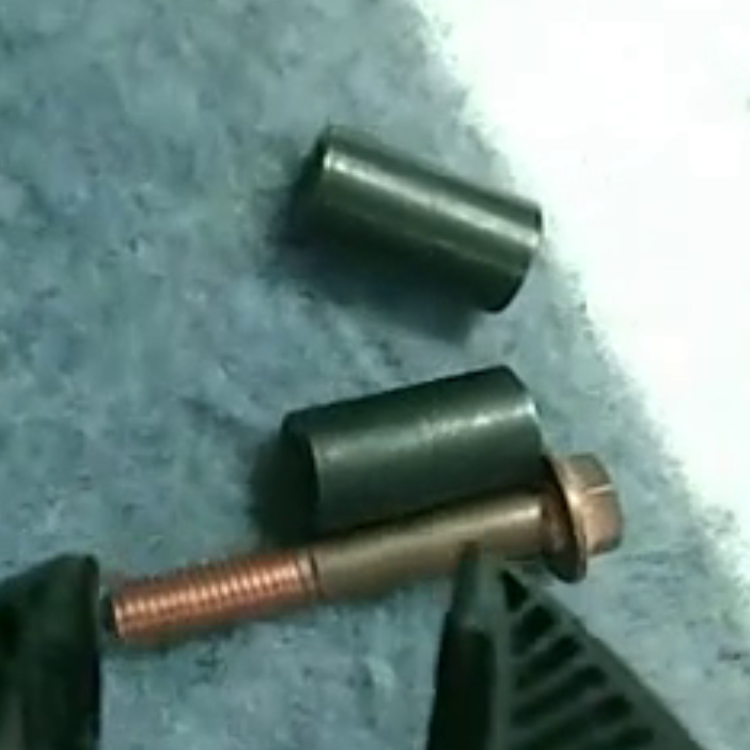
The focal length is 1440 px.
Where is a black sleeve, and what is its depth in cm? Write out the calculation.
Pixel: (408, 450)
Opposite edges: (295, 477), (539, 424)
Size in pixels = sqrt((539 - 295)^2 + (477 - 424)^2) = 250 px
Actual size ≈ 3.6 cm
Distance from the camera = focal length * actual size / size in pixels = 1440 * 3.6 / 250 = 20.7 cm
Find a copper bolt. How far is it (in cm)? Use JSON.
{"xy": [354, 565], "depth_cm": 20.6}
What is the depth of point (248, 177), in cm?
22.2
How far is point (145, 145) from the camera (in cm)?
22.0
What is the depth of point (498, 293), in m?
0.213
